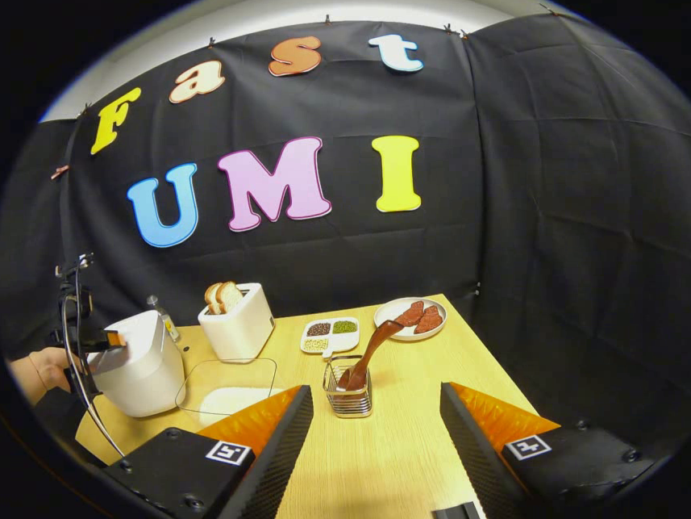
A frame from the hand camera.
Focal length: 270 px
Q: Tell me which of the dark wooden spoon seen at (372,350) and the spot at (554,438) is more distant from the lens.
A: The dark wooden spoon seen at (372,350)
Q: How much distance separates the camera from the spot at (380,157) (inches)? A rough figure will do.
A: 32 inches
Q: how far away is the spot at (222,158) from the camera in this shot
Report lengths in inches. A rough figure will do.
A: 30 inches
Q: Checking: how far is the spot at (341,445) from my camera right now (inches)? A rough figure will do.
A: 12 inches
